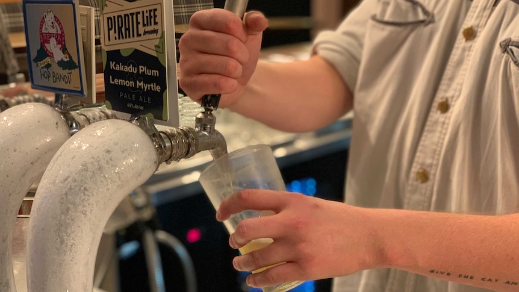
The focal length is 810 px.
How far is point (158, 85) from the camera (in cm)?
80.1
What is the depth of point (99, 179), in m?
0.742
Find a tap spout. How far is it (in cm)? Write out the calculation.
Location: (185, 139)
Endpoints: (132, 121), (224, 140)
Size in the image = √((224 - 132)² + (140 - 121)²) = 94 px
True size ≈ 10.0 cm
Distance = focal length · true size / size in the image = 810 · 10.0 / 94 = 86.2 cm
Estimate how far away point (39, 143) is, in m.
0.813
